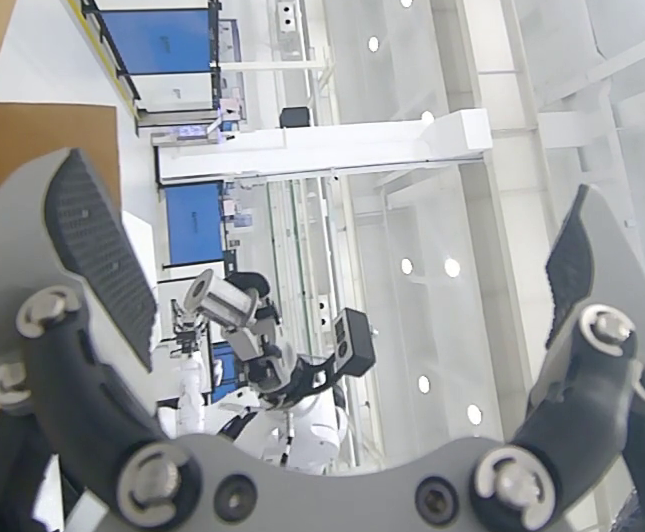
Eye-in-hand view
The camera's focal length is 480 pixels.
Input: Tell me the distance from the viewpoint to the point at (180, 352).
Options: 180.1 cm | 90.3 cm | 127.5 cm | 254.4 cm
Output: 180.1 cm
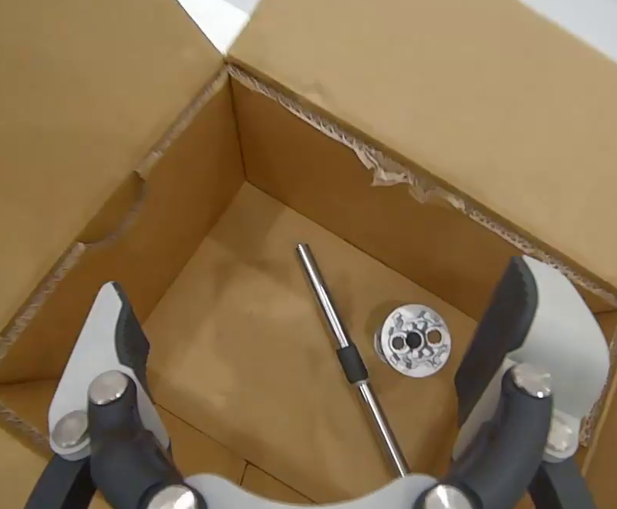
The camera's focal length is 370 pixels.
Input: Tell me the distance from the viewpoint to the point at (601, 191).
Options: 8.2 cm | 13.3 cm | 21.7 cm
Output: 21.7 cm
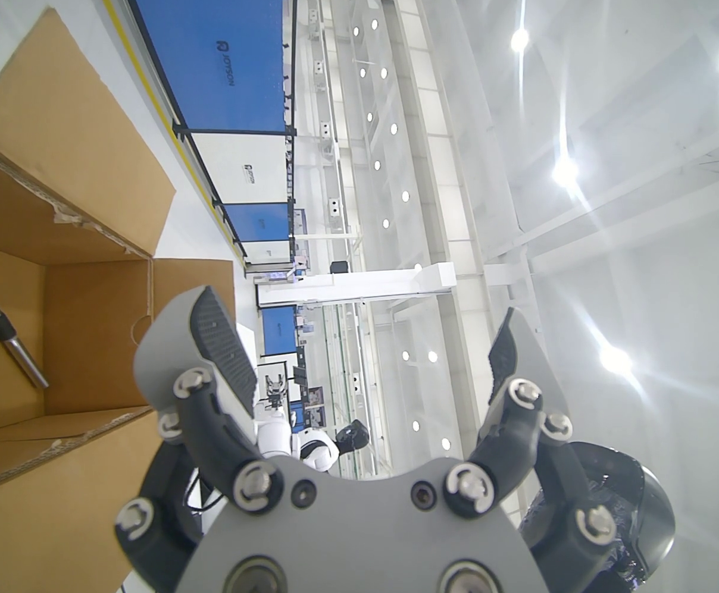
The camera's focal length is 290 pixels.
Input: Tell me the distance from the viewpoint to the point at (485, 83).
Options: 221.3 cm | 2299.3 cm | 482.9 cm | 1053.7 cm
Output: 482.9 cm
